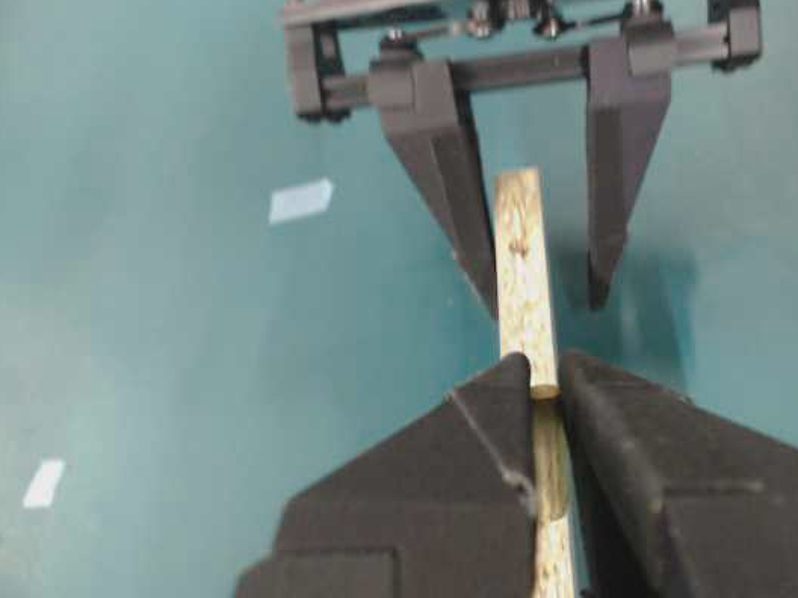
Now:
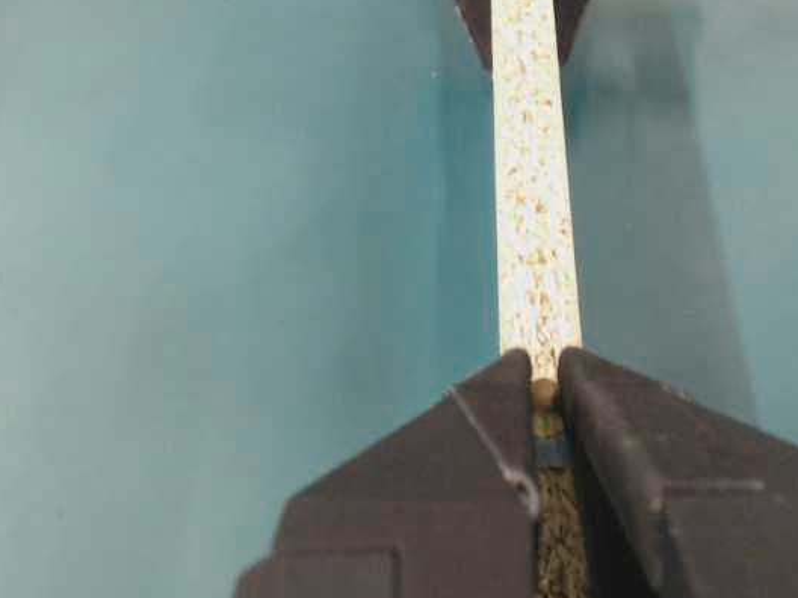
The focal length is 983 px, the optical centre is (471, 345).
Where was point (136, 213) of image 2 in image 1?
[223, 506]
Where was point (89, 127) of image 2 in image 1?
[182, 430]
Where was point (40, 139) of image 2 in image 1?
[142, 442]
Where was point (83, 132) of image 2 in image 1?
[177, 434]
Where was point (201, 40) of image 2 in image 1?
[269, 350]
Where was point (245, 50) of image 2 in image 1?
[305, 359]
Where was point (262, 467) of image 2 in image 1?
out of view
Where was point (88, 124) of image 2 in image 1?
[181, 427]
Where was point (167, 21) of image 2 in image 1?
[241, 335]
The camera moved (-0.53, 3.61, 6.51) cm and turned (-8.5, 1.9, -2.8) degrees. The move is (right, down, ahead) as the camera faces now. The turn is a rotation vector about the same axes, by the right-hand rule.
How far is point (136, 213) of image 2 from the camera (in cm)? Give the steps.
Same point in image 1: (223, 506)
Lens distortion: small
Without the rotation = (223, 506) rotated by (8.5, -1.9, 2.8) degrees = (187, 347)
Shift in y = 347 − 213 = 134 px
Pixels from centre = 347 − 345 = 2 px
Depth = (focal length × move down − pixels from centre × move ahead) / shift = (983 × 3.61 − 2 × 6.51) / 134 = (3548.63 − 13.02) / 134 = 3535.61 / 134 = 26.4 cm
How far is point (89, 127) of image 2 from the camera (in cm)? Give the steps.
Same point in image 1: (182, 430)
Lens distortion: small
Without the rotation = (182, 430) rotated by (8.5, -1.9, 2.8) degrees = (146, 269)
Shift in y = 269 − 127 = 142 px
Pixels from centre = 269 − 345 = -76 px
Depth = (focal length × move down − pixels from centre × move ahead) / shift = (983 × 3.61 − (-76) × 6.51) / 142 = (3548.63 − (-494.76)) / 142 = 4043.39 / 142 = 28.5 cm
